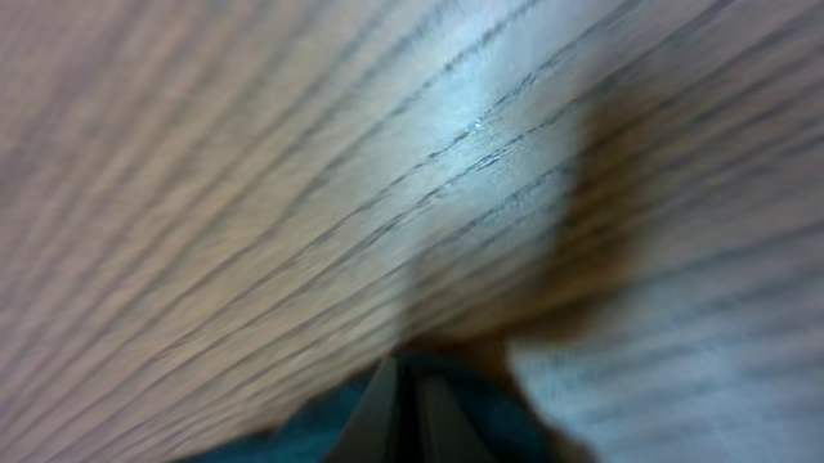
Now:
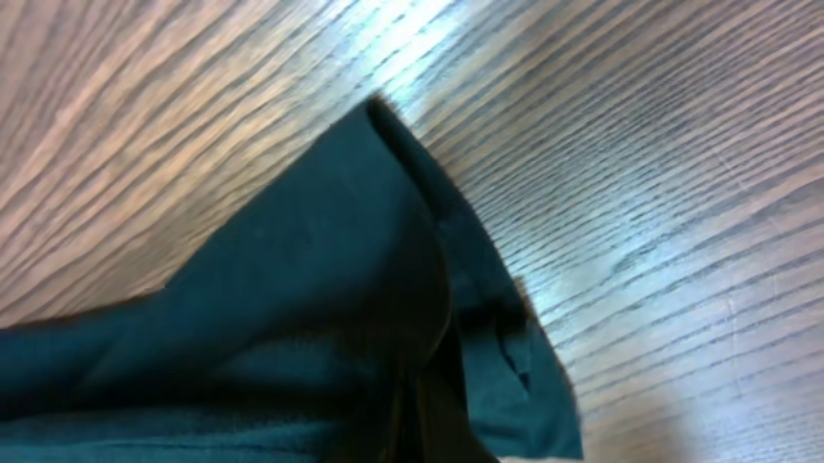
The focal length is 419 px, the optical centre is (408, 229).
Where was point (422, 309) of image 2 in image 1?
out of view
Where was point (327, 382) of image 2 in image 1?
out of view
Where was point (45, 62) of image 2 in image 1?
[186, 409]
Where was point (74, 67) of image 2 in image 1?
[212, 422]
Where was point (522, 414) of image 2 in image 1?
out of view
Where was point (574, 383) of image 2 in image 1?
out of view
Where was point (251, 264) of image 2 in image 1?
out of view
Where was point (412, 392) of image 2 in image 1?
on the gripper
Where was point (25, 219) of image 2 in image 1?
out of view
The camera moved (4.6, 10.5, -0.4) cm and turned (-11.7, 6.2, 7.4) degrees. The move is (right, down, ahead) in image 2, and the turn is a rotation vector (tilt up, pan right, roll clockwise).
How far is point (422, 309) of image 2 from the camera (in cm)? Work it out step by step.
Same point in image 1: out of view, so can't triangulate
Depth: about 16.2 cm
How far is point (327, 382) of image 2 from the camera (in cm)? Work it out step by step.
Same point in image 1: out of view, so can't triangulate
Depth: about 18.5 cm
